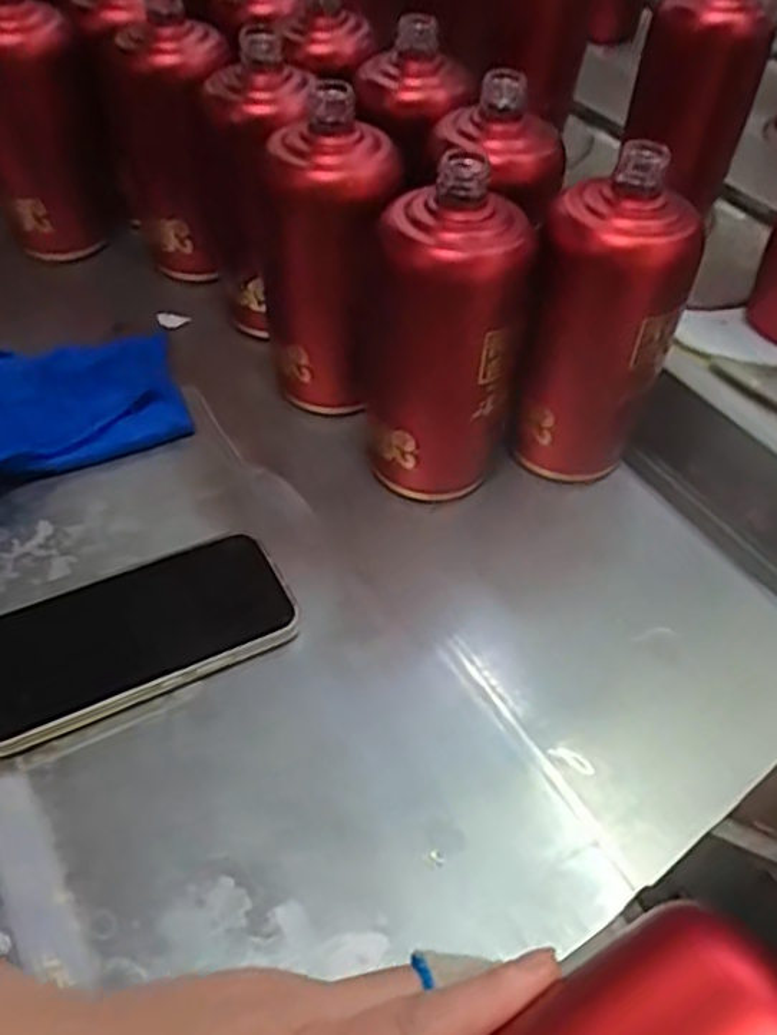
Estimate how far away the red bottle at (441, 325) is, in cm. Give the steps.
Edges: (468, 151), (428, 502)
Physical span ≈ 19.2 cm
Span in the image = √((468 − 428)² + (502 − 151)²) = 353 px
Focal length ≈ 800 px
Distance = focal length × physical span / span in the image = 800 × 19.2 / 353 = 43.5 cm
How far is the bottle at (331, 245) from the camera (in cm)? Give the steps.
Edges: (334, 79), (334, 415)
Physical span ≈ 20.4 cm
Span in the image = 415 − 79 = 336 px
Distance = focal length × physical span / span in the image = 800 × 20.4 / 336 = 48.6 cm
